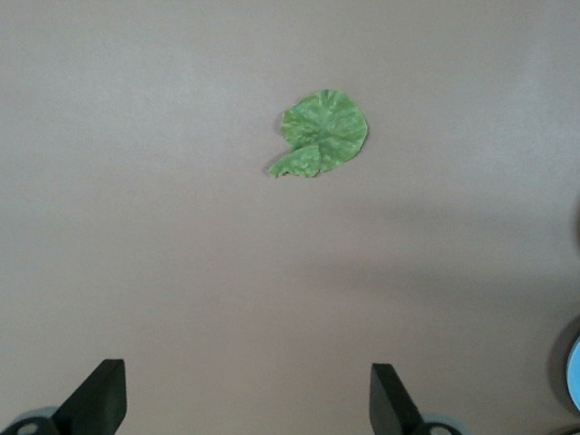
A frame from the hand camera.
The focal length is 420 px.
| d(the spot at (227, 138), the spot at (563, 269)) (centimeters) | 51 |
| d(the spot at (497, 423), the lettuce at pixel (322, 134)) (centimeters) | 51 |
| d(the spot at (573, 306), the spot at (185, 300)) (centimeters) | 57 |
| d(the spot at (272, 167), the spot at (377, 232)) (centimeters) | 18 |
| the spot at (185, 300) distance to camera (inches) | 25 |
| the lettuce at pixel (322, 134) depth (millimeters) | 577 |
